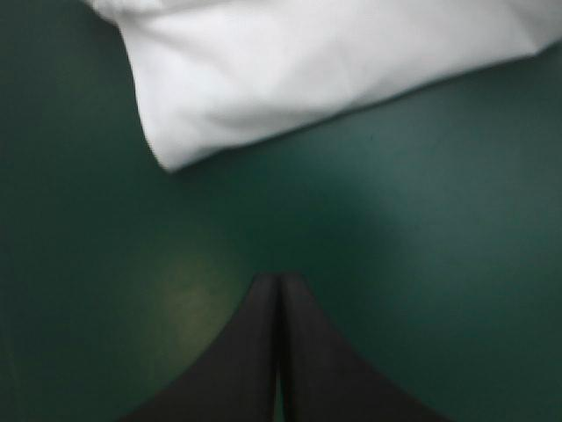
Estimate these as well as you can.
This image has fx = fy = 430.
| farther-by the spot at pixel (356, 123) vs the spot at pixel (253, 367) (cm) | 20.1 |
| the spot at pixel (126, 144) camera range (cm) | 29.9 |
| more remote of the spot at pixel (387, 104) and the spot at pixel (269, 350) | spot at pixel (387, 104) |
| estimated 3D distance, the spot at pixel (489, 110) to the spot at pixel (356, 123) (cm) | 7.8 |
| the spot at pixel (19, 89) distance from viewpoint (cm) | 31.4 |
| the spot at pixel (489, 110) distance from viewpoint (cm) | 26.3 |
